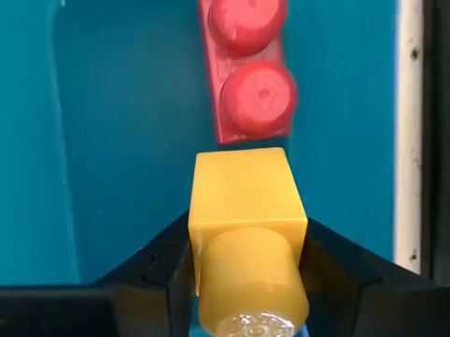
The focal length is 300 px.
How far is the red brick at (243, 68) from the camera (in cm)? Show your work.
Physical size ≈ 3.0 cm
Edges: (208, 72), (284, 64)
Size in the image = √((284 − 208)² + (72 − 64)²) = 76 px
Depth = focal length × physical size ÷ size in the image = 300 × 3.0 ÷ 76 = 11.8 cm
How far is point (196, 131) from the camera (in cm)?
14.4
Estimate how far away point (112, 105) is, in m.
0.14
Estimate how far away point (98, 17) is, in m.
0.14
